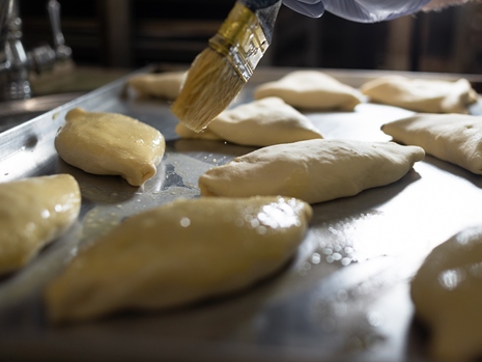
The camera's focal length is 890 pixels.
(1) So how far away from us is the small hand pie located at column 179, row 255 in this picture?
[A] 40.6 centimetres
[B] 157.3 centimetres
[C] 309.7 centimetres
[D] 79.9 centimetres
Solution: A
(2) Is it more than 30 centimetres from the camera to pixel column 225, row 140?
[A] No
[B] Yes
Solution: B
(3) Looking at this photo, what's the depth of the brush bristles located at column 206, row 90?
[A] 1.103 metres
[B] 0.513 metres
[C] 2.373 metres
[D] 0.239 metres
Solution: B
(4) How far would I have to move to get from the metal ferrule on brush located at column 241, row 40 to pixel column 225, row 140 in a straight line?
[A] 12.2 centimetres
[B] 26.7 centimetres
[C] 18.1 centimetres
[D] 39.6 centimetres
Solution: A
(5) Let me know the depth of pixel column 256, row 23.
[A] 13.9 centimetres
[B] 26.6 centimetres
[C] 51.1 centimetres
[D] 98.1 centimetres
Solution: C
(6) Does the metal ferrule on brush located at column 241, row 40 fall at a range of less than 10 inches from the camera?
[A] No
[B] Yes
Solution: A
